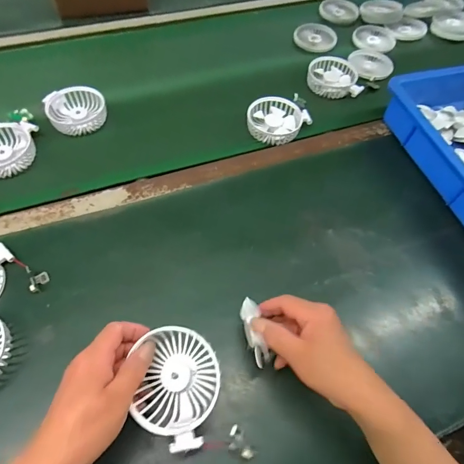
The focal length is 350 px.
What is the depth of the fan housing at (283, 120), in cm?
58.5
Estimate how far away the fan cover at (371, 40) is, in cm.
76.1
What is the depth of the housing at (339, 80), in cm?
65.7
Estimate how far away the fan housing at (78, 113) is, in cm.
57.0
